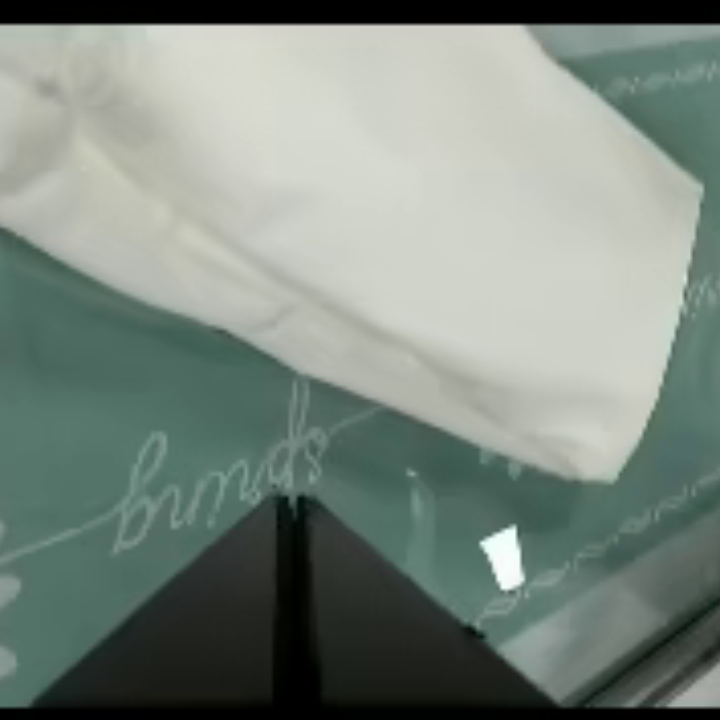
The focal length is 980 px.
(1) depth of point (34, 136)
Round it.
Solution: 32 cm
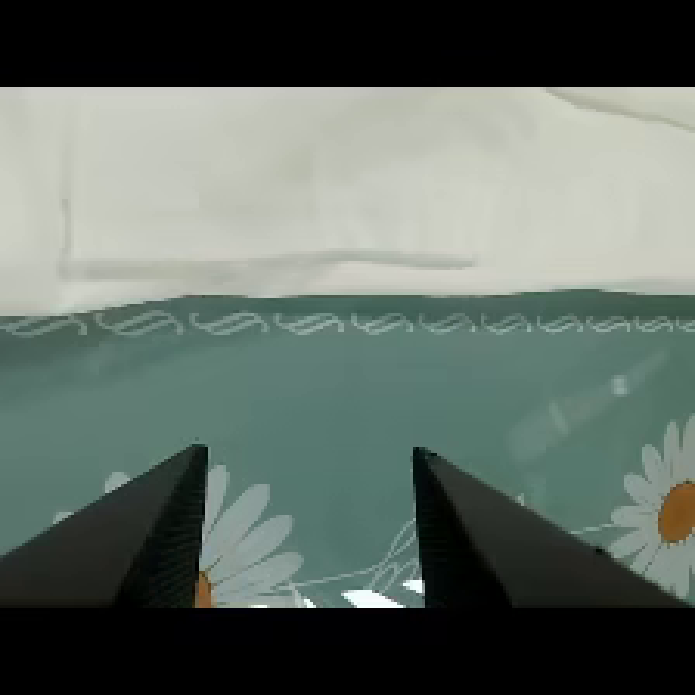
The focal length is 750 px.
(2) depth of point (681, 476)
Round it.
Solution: 44 cm
